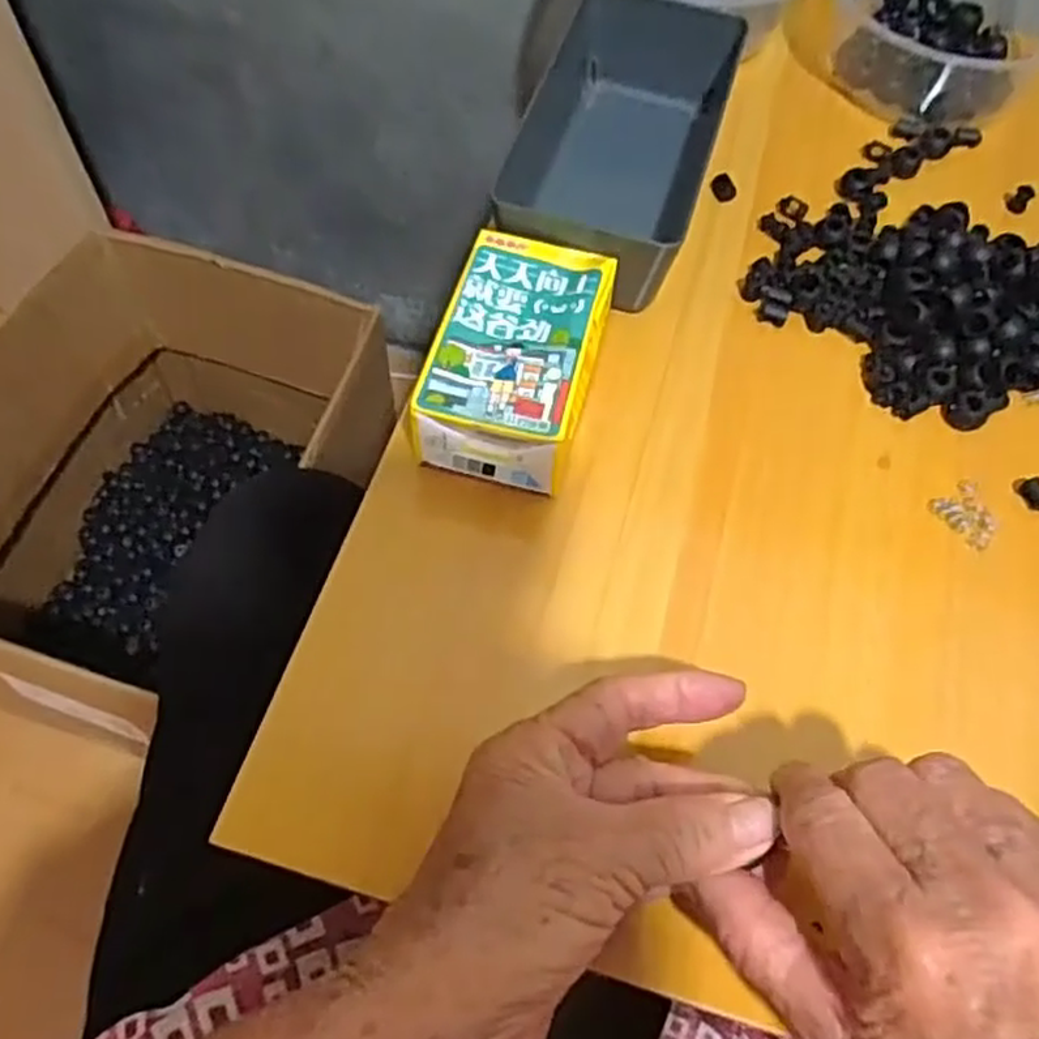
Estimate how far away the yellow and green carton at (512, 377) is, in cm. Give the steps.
Endpoints: (540, 240), (471, 477)
Physical size ≈ 10.8 cm
Size in the image = √((540 - 471)² + (477 - 240)²) = 247 px
Focal length ≈ 880 px
Distance from the camera = focal length · physical size / size in the image = 880 · 10.8 / 247 = 38.5 cm
